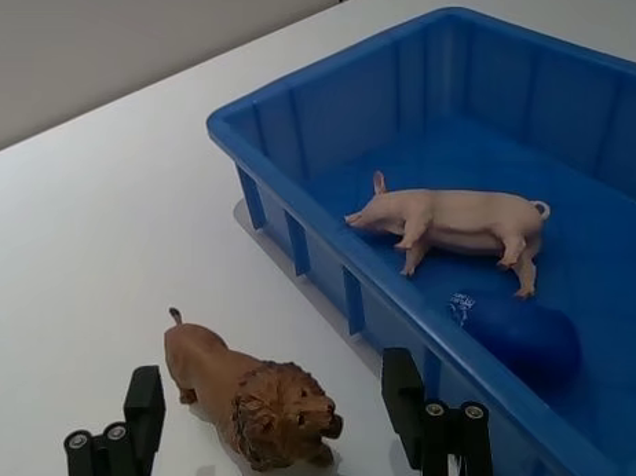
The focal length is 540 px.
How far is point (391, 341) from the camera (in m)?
0.215
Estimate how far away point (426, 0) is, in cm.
51.7
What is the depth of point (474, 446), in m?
0.144
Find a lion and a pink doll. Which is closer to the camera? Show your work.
Lion: pixel (251, 401), depth ≈ 16.4 cm
Pink doll: pixel (450, 220), depth ≈ 25.4 cm
Comparison: 16.4 < 25.4
Answer: lion
